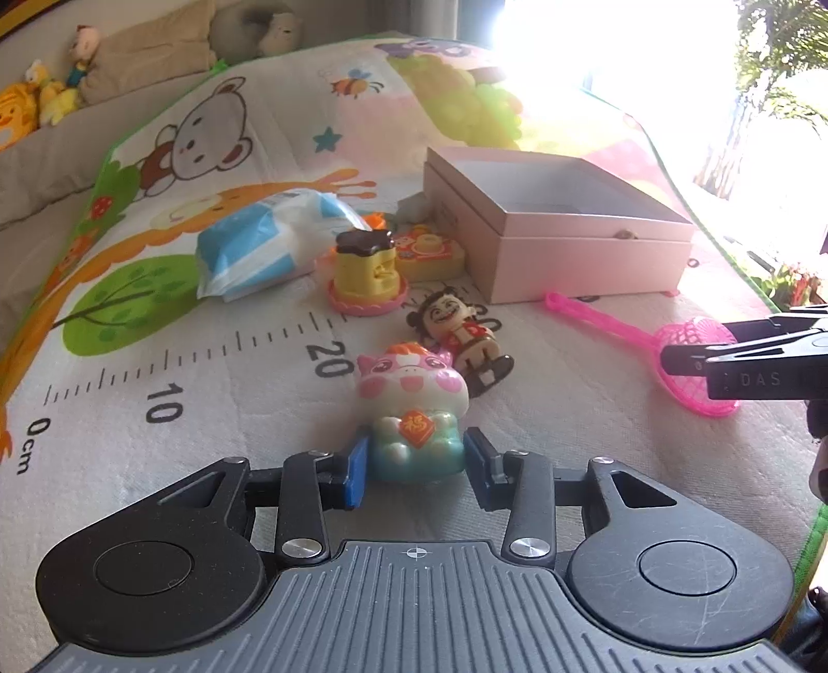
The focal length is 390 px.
Question: Suppose the image is rotated so its left edge becomes the top edge. Would the blue-and-white wipes pack be below or above the pink pig toy at (x=414, y=409)?
Answer: above

Question: Which direction, right or left from the camera's perspective, does the pink strainer travel if someone pushes it directly toward the pink pig toy at (x=414, y=409)?
Answer: left

Question: For a viewer looking at a mirror reflection of this photo, which item sits on the right-hand side, the blue-and-white wipes pack or the pink strainer?
Answer: the blue-and-white wipes pack

Question: Moving at the same steady speed straight from the camera, which could the gripper reach first, the pink pig toy at (x=414, y=409) or the blue-and-white wipes pack?
Answer: the pink pig toy

